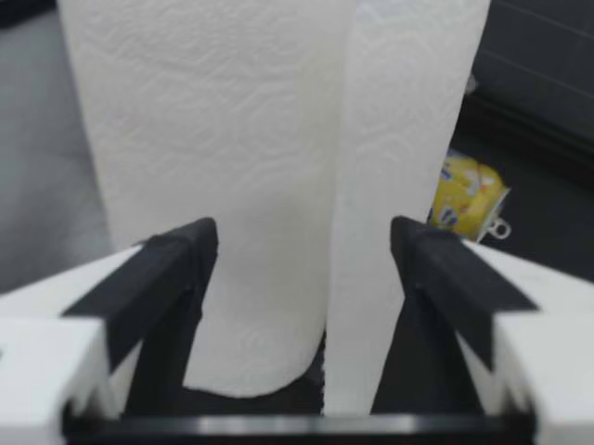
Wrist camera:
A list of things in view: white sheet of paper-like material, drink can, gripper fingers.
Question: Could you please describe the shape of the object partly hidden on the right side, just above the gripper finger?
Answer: It is roughly cylindrical.

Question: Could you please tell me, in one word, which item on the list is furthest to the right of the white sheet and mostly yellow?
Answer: Can

Question: distance from camera to the small yellow can @ column 468, row 206? Answer in cm. Digits only.
Answer: 40.8

Question: How far back from the lens is the spot at pixel column 562, row 119? Answer in cm. Digits only.
Answer: 55.3

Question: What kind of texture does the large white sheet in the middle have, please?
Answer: An embossed, quilted-looking pattern

